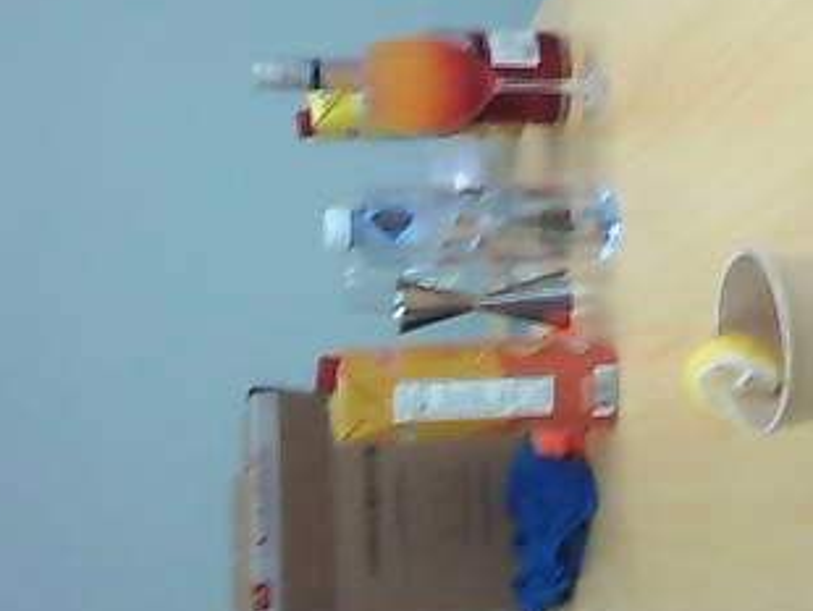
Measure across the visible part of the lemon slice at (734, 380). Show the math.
Physical span: about 3.7 cm
Edge pixels: (734, 334), (734, 420)
Span in pixels = 420 - 334 = 86 px
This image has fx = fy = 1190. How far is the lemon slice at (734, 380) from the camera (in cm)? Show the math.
Depth = focal length * physical span / span in pixels = 1190 * 3.7 / 86 = 51.2 cm
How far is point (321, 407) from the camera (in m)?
1.280
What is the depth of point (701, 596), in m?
0.807
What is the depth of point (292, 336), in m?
2.019
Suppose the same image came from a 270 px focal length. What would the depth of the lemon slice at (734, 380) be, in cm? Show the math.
Depth = focal length * physical span / span in pixels = 270 * 3.7 / 86 = 11.6 cm
